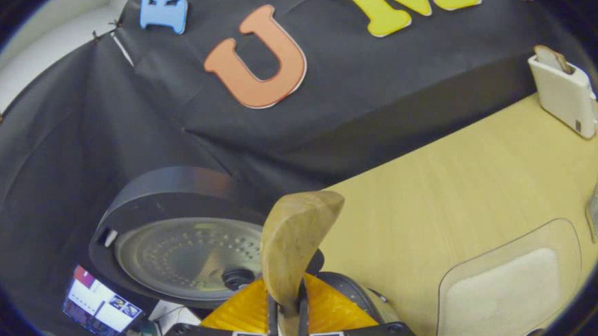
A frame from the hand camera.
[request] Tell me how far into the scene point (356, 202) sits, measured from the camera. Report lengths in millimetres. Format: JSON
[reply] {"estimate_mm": 576}
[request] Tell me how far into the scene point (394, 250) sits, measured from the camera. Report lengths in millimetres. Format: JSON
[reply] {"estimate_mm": 383}
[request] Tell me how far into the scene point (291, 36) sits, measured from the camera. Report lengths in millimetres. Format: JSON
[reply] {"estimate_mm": 511}
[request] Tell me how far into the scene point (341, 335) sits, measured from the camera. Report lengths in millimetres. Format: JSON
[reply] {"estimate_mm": 59}
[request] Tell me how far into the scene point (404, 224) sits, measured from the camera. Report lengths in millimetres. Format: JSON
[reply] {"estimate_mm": 419}
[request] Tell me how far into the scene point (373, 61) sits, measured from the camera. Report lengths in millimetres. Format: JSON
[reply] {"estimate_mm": 483}
